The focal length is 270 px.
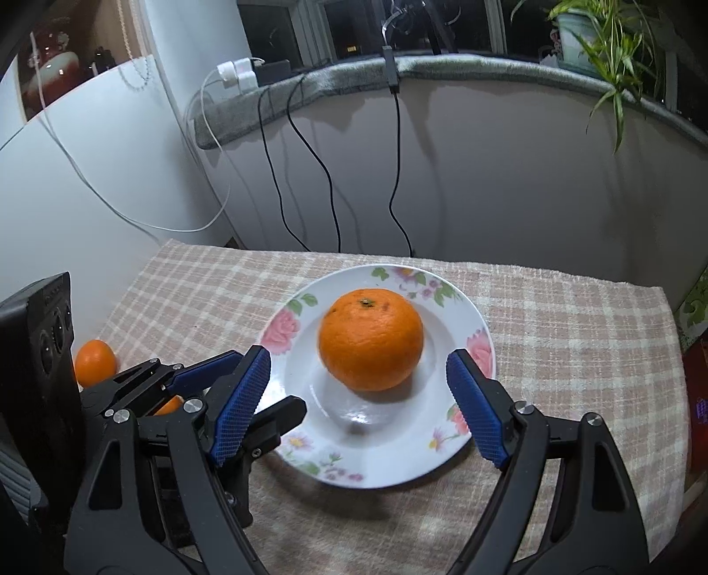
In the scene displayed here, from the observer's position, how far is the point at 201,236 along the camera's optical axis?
55.3 cm

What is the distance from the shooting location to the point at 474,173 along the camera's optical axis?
1.170 ft

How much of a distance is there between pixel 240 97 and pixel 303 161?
6.71 inches

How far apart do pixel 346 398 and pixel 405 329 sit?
0.247 feet

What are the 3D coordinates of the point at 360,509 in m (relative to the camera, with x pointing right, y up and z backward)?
(0.003, -0.154, -0.134)

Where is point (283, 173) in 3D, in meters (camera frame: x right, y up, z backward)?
(-0.135, 0.198, -0.469)

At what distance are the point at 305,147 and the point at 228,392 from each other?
0.428 meters

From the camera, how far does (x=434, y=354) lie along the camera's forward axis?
7.75 inches

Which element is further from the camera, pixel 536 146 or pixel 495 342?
pixel 536 146

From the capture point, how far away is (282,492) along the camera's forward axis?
14.8cm

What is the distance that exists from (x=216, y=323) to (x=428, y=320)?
227 millimetres

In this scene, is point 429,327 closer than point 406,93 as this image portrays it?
Yes

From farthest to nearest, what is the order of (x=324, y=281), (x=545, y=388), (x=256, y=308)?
(x=256, y=308) → (x=324, y=281) → (x=545, y=388)

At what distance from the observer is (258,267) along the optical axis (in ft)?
1.075

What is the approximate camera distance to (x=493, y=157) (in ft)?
1.066

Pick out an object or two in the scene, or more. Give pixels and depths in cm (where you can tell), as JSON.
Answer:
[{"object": "big orange", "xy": [371, 339], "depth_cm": 16.0}, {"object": "small orange", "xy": [94, 362]}, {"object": "flowered plate", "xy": [455, 305], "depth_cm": 20.0}]

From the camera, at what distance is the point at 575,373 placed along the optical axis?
16.0cm

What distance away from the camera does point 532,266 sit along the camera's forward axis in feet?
1.405
